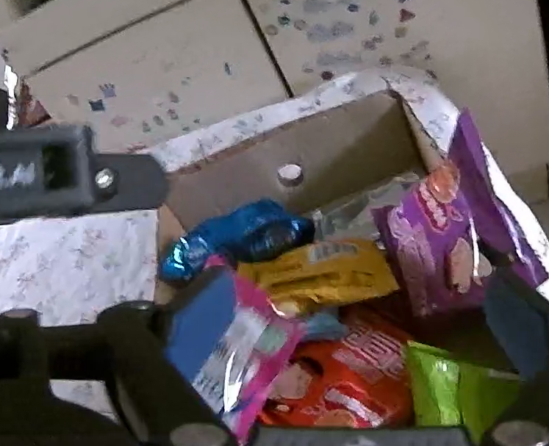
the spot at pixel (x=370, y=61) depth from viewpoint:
52 centimeters.
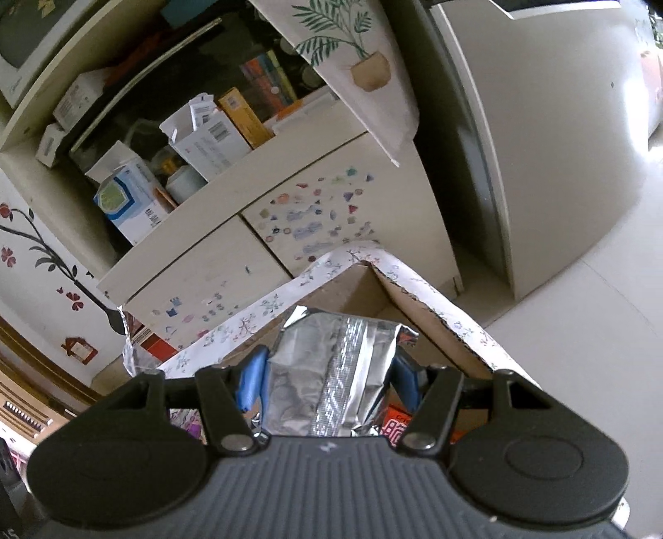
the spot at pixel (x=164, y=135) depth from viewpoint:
41 centimeters.
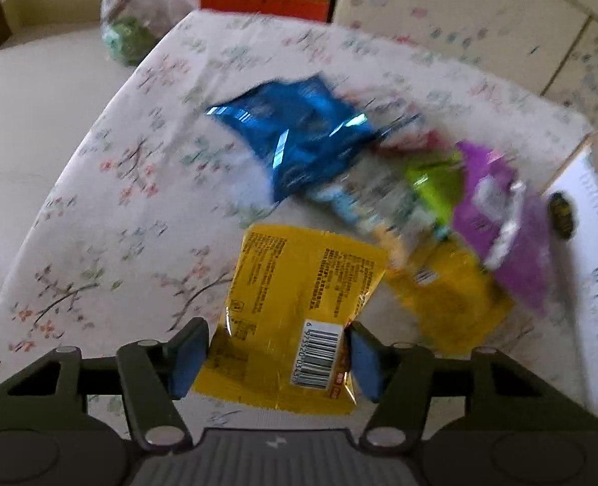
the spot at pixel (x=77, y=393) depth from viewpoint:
7 centimeters.
